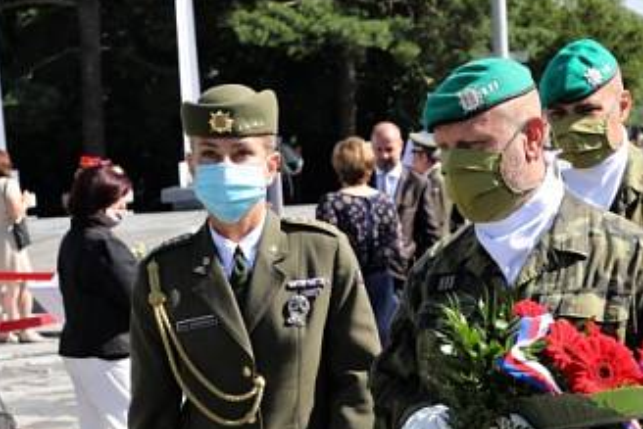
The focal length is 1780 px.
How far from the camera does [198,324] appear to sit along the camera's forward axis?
4.28 metres

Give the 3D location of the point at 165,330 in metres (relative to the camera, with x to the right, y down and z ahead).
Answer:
(-0.37, 0.28, 4.29)

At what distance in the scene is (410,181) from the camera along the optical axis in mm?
11616

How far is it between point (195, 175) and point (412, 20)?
41447 millimetres

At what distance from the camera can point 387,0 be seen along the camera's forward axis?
45747 mm

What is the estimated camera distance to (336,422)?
4.33 m

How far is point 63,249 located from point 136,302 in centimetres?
362

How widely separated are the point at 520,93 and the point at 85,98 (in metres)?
42.7

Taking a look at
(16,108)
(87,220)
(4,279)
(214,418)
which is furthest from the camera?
(16,108)

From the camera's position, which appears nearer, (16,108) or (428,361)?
(428,361)

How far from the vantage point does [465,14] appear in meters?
45.9

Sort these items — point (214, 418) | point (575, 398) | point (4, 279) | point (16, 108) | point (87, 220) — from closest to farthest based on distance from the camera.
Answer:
point (575, 398) < point (214, 418) < point (87, 220) < point (4, 279) < point (16, 108)

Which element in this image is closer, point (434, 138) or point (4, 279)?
point (434, 138)

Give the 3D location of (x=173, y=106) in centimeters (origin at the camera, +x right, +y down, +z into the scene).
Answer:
(-413, -300, 5010)

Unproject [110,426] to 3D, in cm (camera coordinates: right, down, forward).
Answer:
(-97, 97, 819)

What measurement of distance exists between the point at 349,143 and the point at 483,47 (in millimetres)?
37362

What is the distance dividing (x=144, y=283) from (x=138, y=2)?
142ft

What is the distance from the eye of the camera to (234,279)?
4.38 m

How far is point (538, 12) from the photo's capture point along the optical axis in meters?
59.0

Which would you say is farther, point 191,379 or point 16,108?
point 16,108

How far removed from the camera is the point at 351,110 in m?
49.2

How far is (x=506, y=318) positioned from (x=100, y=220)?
178 inches

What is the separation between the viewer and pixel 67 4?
45622mm
